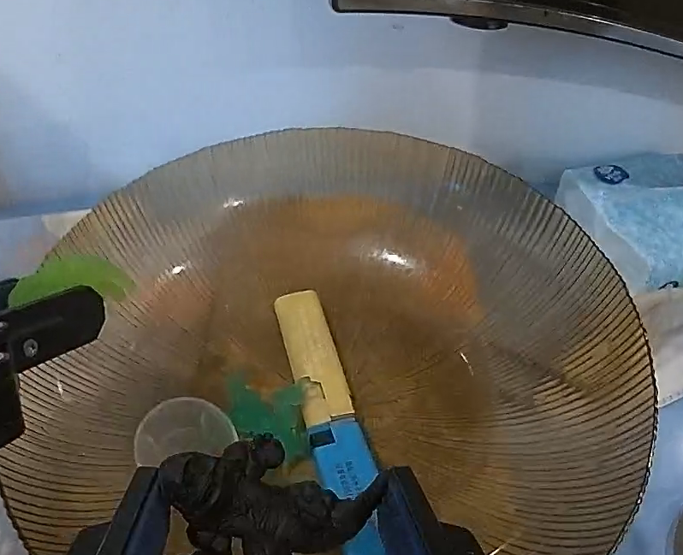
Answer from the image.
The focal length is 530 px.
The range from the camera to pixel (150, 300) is 26.5 centimetres.
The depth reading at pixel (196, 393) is 25.1 centimetres.
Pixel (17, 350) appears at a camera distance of 12.2 centimetres.
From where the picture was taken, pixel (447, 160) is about 28.3 centimetres away.
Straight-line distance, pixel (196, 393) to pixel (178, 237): 8.5 centimetres.
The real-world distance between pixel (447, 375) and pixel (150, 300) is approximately 16.1 centimetres.
